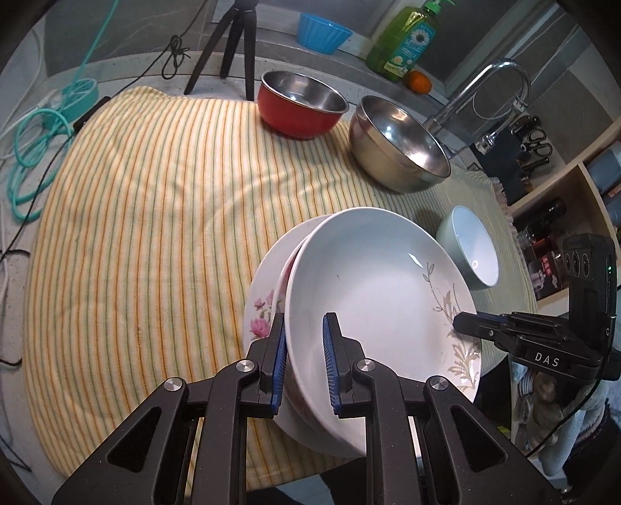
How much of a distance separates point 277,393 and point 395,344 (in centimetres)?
12.3

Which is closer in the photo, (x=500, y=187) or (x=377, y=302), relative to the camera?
(x=377, y=302)

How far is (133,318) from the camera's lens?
132mm

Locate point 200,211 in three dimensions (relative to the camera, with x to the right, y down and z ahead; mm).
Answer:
(-87, -38, 180)

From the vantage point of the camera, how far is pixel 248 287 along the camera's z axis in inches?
6.91

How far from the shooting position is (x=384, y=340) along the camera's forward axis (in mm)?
163

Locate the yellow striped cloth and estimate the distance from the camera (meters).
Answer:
[147, 202], 0.164 meters

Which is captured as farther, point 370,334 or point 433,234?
point 433,234

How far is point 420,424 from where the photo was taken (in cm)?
6.1

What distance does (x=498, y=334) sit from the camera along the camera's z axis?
136 mm

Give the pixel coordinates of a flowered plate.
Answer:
(263, 296)

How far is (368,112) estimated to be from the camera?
25.9cm

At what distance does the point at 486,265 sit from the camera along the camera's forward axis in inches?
10.02

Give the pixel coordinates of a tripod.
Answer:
[236, 42]

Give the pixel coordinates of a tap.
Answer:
(478,81)

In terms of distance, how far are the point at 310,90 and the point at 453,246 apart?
10.43 inches

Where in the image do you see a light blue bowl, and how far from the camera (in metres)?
[471,244], 0.274 metres

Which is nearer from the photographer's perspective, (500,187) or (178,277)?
(178,277)

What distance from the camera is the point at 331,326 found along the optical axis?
105mm

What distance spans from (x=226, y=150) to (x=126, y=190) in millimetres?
108

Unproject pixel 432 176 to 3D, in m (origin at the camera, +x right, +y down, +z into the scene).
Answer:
(0.136, -0.088, 0.221)

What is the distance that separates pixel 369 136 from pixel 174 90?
31.9cm

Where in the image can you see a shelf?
[583,186]
